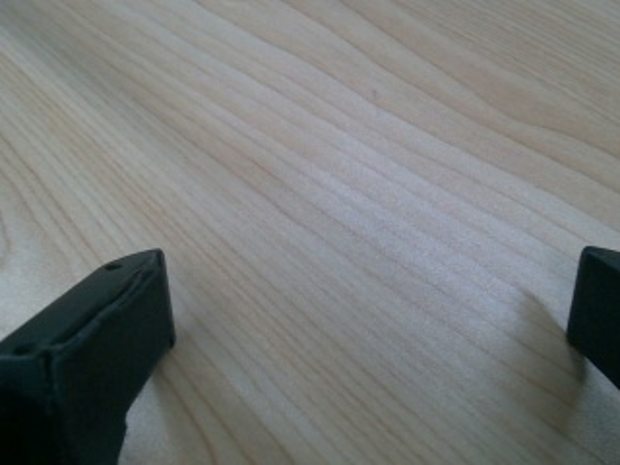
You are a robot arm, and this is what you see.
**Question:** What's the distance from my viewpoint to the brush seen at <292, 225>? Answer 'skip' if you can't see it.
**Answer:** skip

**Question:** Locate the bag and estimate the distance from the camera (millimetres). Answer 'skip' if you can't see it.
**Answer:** skip

